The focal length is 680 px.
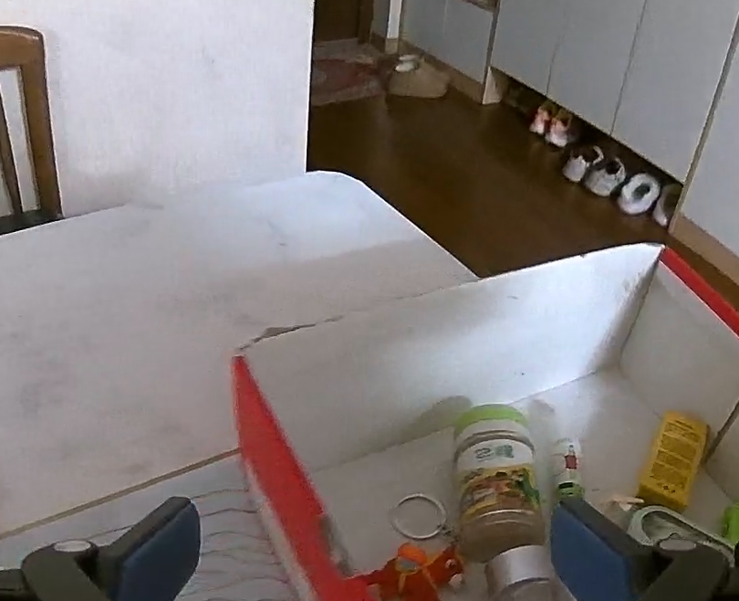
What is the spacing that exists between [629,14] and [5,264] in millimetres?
2016

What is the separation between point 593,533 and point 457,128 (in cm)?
251.2

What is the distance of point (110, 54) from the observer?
1.100 m

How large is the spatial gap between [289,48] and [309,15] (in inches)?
3.10

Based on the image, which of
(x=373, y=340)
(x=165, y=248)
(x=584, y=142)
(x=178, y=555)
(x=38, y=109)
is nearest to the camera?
(x=178, y=555)

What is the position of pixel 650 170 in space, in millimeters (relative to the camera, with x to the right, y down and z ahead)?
(935, -444, 2126)

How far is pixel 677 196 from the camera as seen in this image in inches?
80.08

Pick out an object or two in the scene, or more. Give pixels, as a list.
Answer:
- key ring (415, 518)

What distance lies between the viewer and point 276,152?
1.419m

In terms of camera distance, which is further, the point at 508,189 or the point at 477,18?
the point at 477,18

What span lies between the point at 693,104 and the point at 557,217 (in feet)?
1.863

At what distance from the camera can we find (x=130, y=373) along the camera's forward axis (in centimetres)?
43.4

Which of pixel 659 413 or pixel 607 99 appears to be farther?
pixel 607 99

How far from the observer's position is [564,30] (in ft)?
7.195

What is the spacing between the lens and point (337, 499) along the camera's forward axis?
37.0 cm

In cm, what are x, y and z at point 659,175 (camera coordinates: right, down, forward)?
(95.4, -42.3, 210.1)

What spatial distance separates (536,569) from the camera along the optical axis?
0.303 metres

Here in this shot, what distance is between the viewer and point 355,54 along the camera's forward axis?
2948mm
